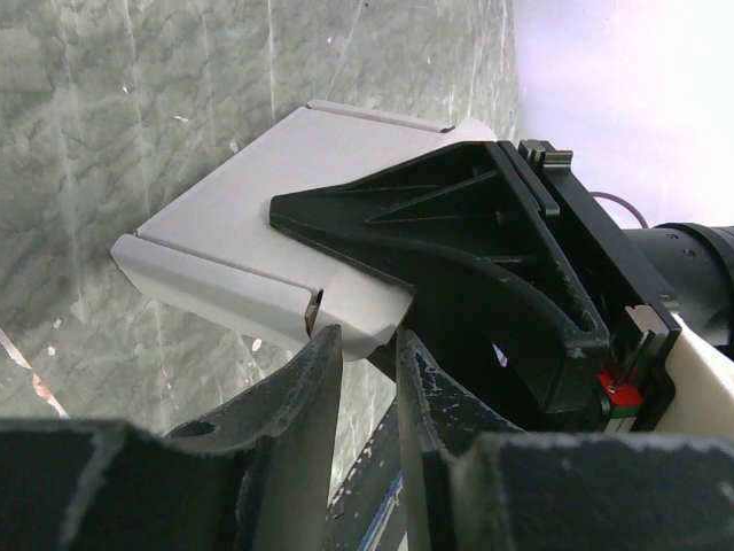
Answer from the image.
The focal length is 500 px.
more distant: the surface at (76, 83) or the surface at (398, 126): the surface at (398, 126)
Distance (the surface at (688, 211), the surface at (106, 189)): 710 mm
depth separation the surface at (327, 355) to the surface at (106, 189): 59 mm
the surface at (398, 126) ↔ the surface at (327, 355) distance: 141 mm
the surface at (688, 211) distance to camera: 649 mm
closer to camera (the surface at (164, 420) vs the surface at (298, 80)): the surface at (164, 420)
